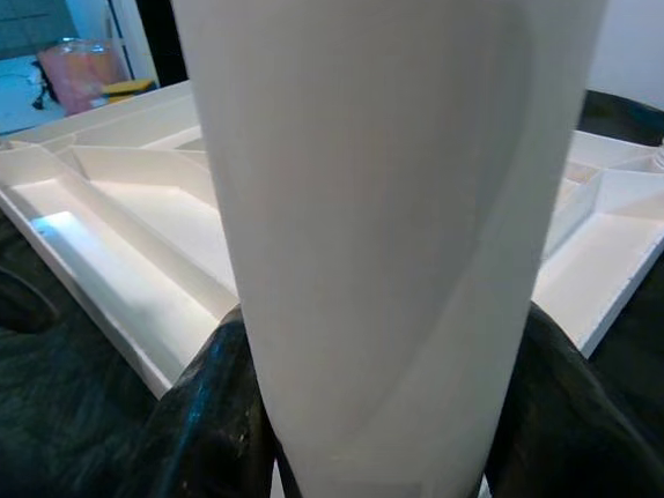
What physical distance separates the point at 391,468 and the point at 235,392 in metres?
0.022

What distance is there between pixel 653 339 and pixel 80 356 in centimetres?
27.7

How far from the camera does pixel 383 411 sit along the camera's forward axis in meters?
0.055

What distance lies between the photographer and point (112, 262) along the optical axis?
0.907 ft

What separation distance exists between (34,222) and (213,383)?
33.7cm

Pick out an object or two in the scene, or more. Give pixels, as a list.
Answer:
- leg [385, 213]

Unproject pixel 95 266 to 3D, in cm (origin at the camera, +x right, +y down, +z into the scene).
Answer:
(-13.9, 1.0, 27.4)

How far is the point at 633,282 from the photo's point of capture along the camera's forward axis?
0.240 metres

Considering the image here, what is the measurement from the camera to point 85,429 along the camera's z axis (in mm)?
203

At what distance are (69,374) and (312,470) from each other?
0.209 m

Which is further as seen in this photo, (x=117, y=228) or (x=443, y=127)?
(x=117, y=228)

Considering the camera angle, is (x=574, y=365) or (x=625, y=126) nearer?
(x=574, y=365)

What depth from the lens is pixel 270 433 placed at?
6.4 centimetres

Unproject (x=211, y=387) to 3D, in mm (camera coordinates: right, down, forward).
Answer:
(-16, 18, 60)

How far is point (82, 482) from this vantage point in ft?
0.605

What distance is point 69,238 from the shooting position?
0.304 metres

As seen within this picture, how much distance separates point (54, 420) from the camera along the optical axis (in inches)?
8.17

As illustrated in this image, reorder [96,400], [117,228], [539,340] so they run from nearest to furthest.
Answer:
[539,340], [96,400], [117,228]
